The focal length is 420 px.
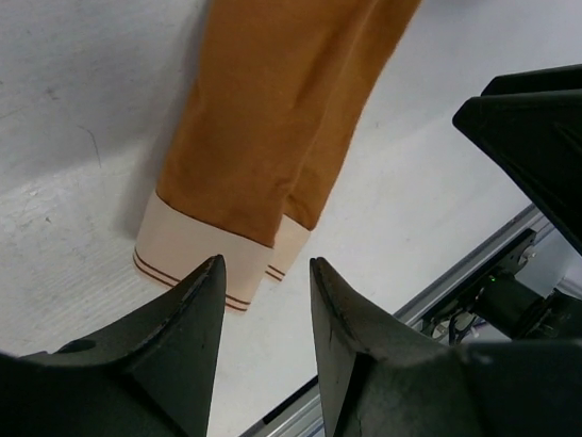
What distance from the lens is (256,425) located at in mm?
384

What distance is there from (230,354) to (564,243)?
0.598 metres

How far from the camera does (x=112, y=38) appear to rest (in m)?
0.156

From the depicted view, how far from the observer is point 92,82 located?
16.0 centimetres

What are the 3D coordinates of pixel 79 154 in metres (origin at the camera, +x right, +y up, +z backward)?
(-0.087, 0.027, -0.170)

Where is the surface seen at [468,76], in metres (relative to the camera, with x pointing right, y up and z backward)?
(0.128, 0.102, -0.300)

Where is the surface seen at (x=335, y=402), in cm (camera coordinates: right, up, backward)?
(0.8, -3.5, -7.9)

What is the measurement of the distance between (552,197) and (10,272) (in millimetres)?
224

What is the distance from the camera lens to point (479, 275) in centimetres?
48.4

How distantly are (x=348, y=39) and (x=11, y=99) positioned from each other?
13.8cm

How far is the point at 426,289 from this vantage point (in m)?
0.438

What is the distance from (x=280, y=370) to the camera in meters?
0.345

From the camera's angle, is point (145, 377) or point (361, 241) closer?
point (145, 377)

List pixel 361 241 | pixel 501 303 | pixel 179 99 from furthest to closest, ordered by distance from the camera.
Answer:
pixel 501 303 → pixel 361 241 → pixel 179 99

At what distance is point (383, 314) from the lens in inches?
3.65

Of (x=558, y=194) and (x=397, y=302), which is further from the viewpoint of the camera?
(x=397, y=302)

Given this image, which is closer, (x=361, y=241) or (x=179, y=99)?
(x=179, y=99)

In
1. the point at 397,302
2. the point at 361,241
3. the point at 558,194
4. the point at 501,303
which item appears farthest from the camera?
the point at 501,303

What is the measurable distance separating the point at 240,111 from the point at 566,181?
132 mm

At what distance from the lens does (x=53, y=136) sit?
0.528 feet

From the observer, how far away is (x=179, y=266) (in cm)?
16.2

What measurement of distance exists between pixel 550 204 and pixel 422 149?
158mm

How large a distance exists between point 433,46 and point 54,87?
218mm
